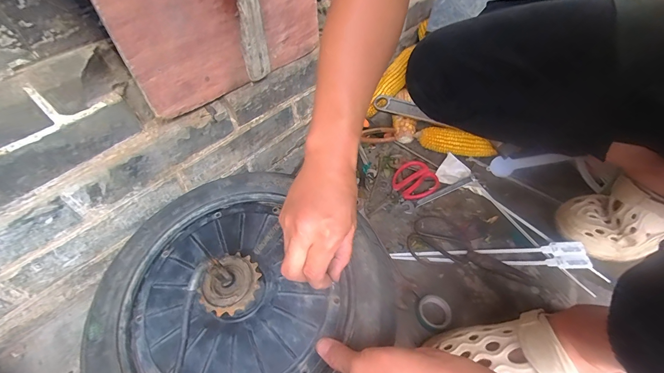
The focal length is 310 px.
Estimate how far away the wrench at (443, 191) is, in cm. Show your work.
Edges: (403, 206), (475, 177)
True size parallel to the image plane ≈ 15.0 cm
Apparent size = √((475 − 403)² + (206 − 177)²) = 78 px
Distance = focal length × true size / apparent size = 310 × 15.0 / 78 = 59.6 cm
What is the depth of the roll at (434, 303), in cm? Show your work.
Edges: (434, 294), (434, 331)
True size parallel to the image plane ≈ 5.4 cm
Apparent size = 331 − 294 = 37 px
Distance = focal length × true size / apparent size = 310 × 5.4 / 37 = 45.2 cm
